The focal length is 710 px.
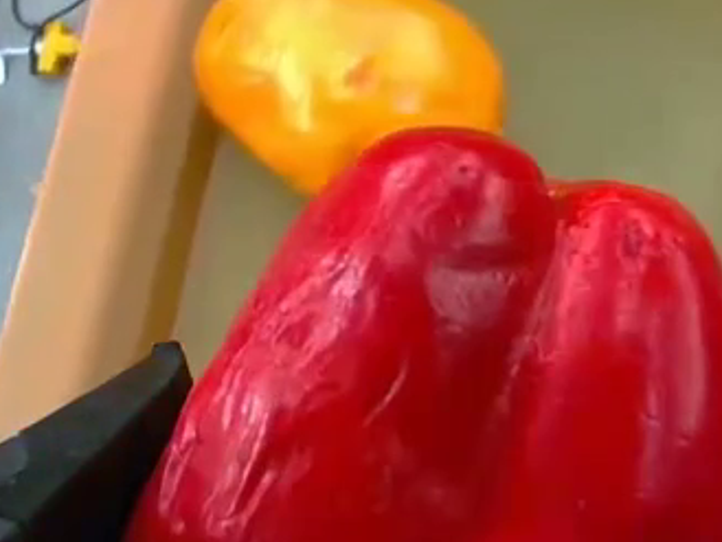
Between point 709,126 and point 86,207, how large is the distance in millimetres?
173

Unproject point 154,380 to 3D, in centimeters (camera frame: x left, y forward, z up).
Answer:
(2.7, 9.1, -1.4)

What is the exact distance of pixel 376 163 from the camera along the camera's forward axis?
0.081 m

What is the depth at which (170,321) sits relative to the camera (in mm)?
226

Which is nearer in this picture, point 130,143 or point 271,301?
point 271,301

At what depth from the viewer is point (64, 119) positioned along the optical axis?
17.7cm

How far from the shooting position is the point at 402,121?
0.546ft

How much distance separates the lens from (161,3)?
0.664ft

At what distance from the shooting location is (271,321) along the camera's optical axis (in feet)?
0.245

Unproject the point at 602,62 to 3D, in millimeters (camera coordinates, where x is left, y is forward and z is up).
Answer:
(-71, 210, 61)

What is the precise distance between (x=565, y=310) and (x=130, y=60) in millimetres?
162

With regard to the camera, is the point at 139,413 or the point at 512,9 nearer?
the point at 139,413

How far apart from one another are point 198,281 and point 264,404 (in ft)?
0.538

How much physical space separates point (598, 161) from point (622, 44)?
36 mm

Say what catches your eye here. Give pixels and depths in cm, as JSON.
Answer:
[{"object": "red toy pepper", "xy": [470, 398], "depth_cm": 7.2}]

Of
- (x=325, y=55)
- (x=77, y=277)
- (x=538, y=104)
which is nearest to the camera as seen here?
(x=325, y=55)

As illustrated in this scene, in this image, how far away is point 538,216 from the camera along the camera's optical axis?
78 mm

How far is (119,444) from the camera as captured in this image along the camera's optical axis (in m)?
0.078
